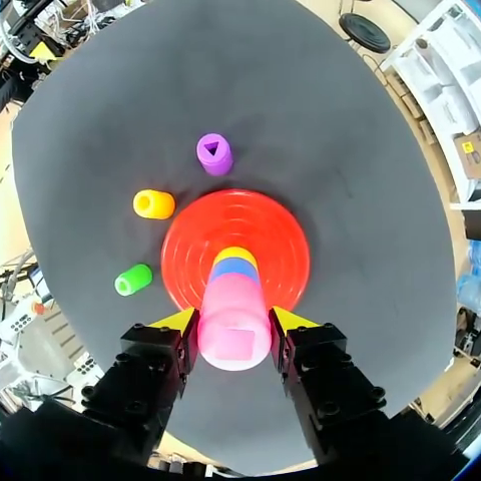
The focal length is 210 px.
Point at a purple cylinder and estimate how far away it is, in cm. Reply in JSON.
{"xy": [211, 149], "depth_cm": 19.5}
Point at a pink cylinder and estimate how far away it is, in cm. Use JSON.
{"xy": [225, 313], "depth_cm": 9.3}
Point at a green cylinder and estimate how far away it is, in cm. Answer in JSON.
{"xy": [138, 276], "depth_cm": 22.0}
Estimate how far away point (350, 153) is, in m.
0.234
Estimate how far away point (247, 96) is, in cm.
23.0
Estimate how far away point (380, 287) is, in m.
0.246
